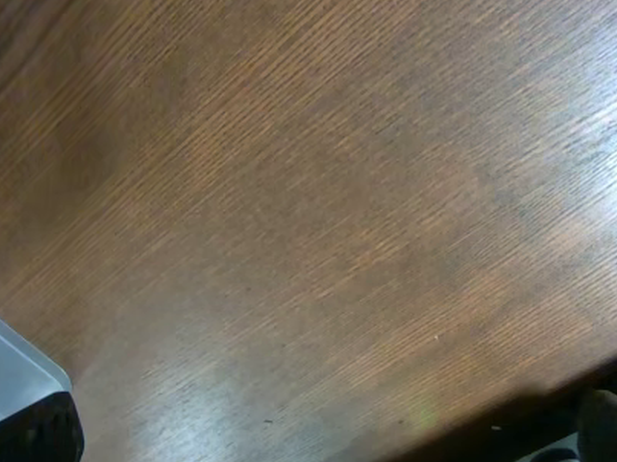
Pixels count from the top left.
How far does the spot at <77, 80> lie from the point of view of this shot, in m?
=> About 0.233 m
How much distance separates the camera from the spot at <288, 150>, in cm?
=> About 23.7 cm
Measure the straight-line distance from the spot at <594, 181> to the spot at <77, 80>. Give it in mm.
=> About 246 mm
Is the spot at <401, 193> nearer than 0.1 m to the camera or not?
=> No
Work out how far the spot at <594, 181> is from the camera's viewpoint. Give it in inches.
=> About 9.0 in
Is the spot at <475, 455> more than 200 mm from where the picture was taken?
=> Yes
